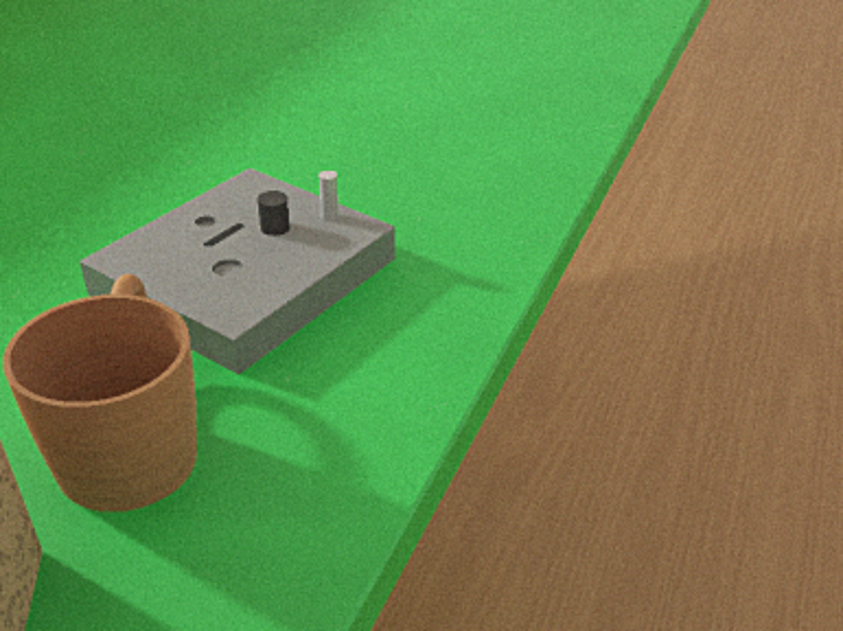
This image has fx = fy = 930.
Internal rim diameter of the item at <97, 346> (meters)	0.07 metres
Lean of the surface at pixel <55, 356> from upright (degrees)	4 degrees
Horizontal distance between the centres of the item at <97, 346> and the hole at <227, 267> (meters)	0.12 metres
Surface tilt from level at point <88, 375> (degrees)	85 degrees
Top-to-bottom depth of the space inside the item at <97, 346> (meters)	0.06 metres
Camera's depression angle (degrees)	37 degrees
